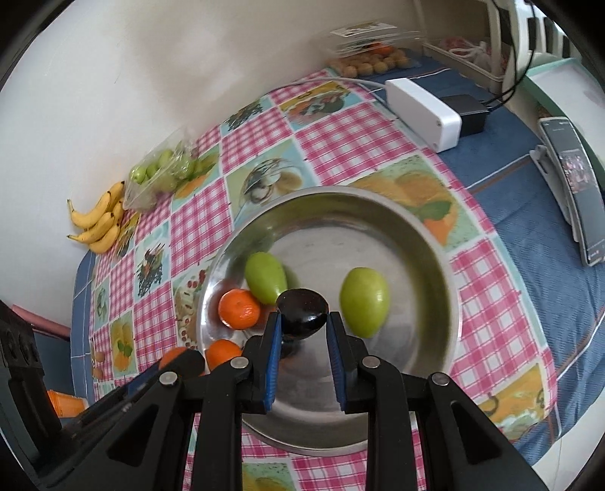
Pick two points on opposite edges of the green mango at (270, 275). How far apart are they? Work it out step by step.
True size ≈ 3.6 cm
Edges: (247, 284), (284, 271)
Apparent size = √((284 - 247)² + (284 - 271)²) = 39 px
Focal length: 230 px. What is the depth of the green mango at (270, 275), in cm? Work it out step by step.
Depth = focal length × true size / apparent size = 230 × 3.6 / 39 = 21.2 cm
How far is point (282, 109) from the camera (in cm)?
34.8
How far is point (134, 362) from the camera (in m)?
0.289
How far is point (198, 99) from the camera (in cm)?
36.5
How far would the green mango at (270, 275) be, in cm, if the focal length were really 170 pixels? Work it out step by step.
Depth = focal length × true size / apparent size = 170 × 3.6 / 39 = 15.7 cm
